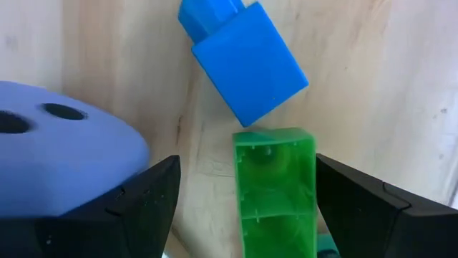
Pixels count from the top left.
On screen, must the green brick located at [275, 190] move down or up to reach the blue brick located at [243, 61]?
up

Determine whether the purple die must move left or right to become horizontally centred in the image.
right

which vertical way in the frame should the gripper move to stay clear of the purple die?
down

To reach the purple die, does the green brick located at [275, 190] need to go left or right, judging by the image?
left

